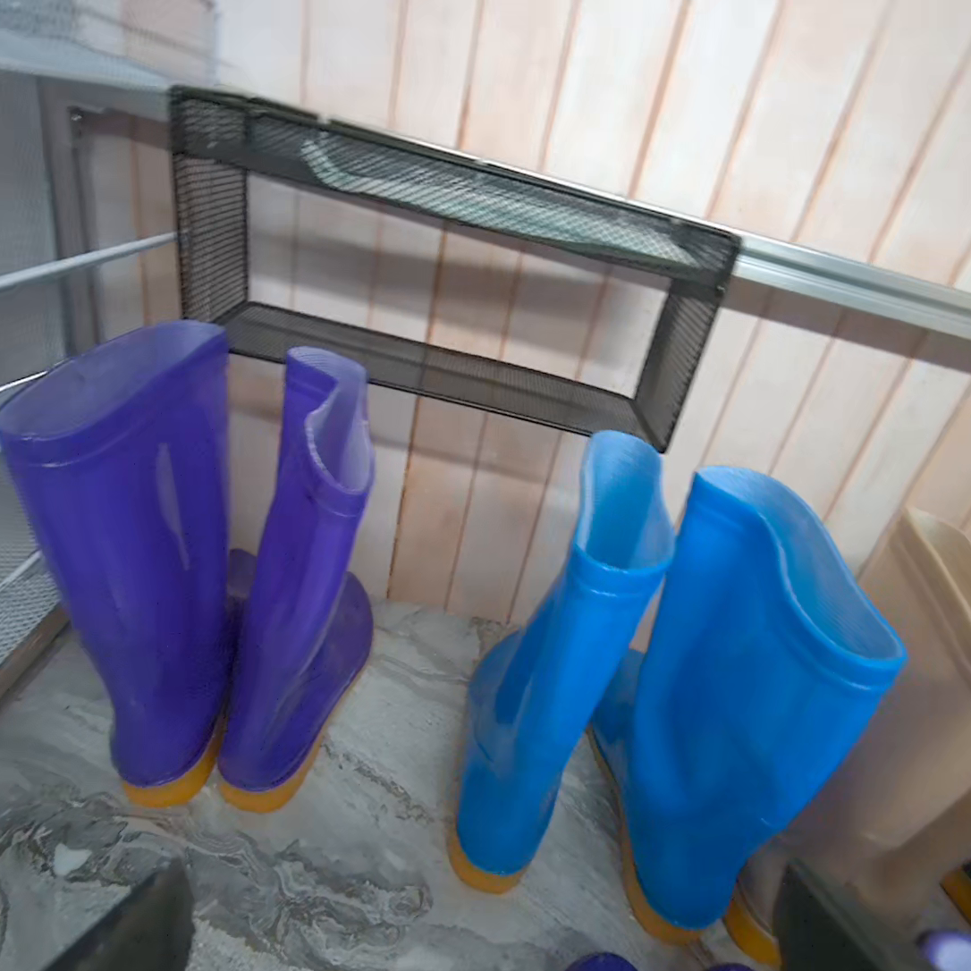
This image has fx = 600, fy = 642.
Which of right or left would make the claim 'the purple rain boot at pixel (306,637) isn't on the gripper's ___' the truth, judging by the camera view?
Right

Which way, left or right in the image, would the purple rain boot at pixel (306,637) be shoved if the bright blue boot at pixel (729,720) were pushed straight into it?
Left

